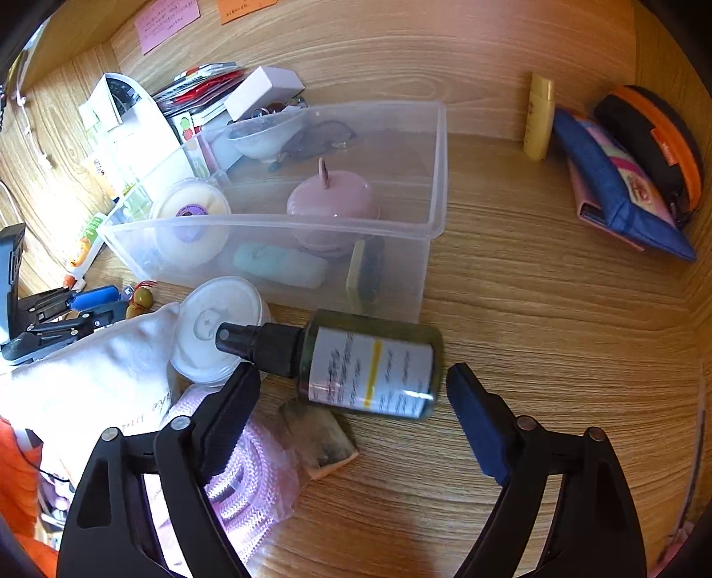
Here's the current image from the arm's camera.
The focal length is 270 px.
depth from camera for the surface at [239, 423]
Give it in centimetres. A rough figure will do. ~8 centimetres
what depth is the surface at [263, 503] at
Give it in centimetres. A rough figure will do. ~8 centimetres
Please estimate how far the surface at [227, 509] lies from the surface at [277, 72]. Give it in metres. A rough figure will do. ~0.38 metres
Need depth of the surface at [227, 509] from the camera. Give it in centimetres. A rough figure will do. ~8 centimetres
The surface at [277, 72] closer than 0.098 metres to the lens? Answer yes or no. no
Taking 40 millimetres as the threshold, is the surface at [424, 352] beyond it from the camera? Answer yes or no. yes
